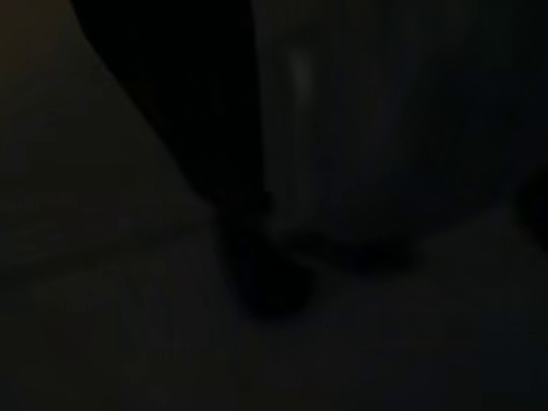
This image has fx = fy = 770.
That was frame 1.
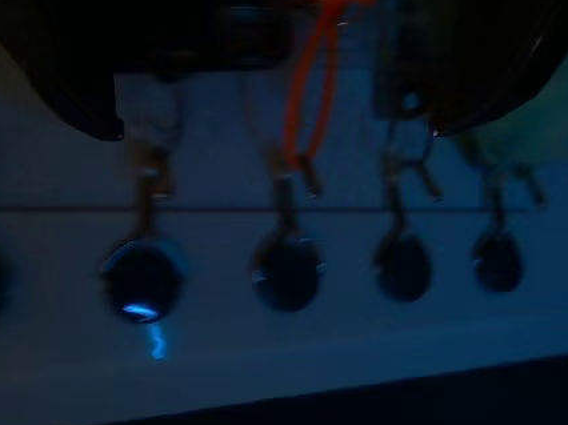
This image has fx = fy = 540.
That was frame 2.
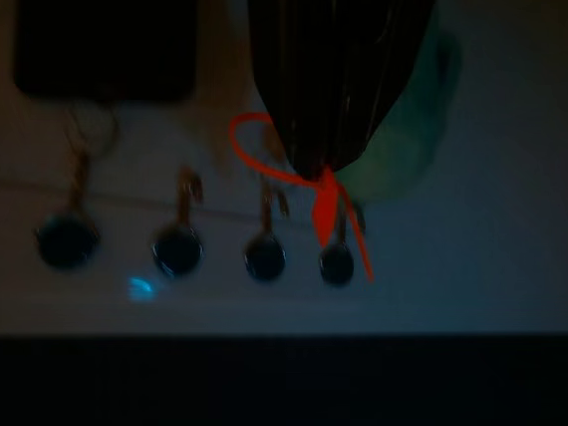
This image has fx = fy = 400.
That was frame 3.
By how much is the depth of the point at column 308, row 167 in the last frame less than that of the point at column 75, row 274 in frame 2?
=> 1.1 inches.
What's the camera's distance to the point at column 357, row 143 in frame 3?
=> 3.3 inches.
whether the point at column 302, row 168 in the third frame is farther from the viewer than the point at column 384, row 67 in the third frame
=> Yes.
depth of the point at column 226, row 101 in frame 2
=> 5.5 inches.
